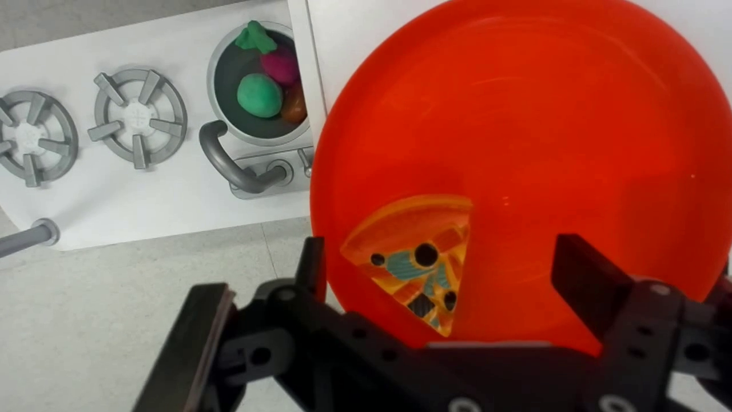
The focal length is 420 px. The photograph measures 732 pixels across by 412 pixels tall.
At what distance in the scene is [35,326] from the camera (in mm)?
1206

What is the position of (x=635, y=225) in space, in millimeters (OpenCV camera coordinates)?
(126, 9, 196)

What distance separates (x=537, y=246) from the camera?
206 millimetres

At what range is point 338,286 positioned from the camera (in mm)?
208

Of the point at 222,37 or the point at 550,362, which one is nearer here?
the point at 550,362

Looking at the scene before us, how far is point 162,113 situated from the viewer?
588 mm

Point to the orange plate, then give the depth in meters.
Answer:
(543,125), 0.194 meters

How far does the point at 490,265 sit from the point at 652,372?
0.133 metres

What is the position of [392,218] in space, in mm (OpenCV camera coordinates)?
(13, 6, 199)

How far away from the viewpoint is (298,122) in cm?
59.7

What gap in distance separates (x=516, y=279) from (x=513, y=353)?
0.405ft

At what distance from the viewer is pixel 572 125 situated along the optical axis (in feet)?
0.629

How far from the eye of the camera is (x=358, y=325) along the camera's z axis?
0.094 meters

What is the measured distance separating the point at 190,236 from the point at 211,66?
657mm

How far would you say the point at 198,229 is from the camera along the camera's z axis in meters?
0.625

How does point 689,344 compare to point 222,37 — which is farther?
point 222,37

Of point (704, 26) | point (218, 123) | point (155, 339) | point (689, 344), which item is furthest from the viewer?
point (155, 339)

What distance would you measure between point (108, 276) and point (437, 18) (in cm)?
125.6
